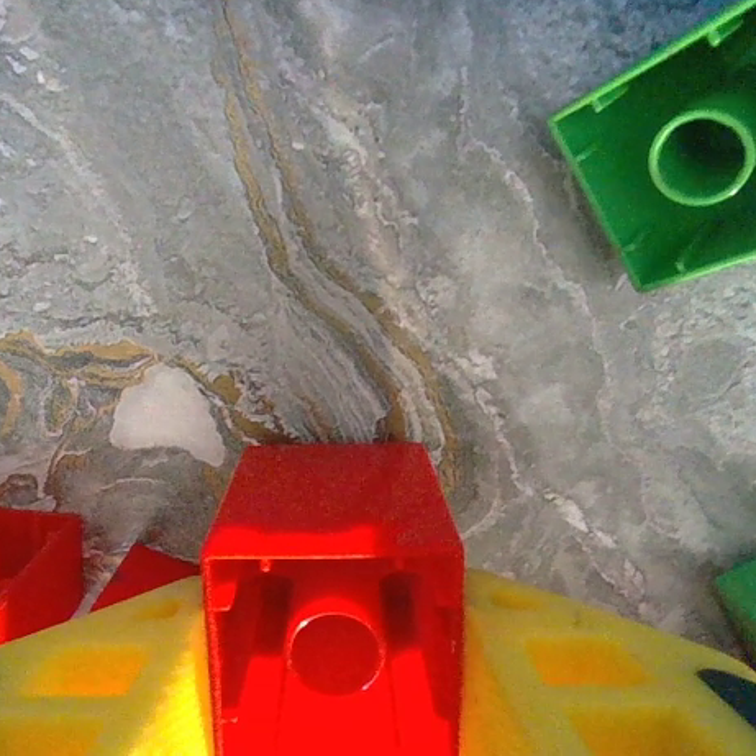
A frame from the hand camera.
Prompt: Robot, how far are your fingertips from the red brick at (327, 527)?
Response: 17 mm

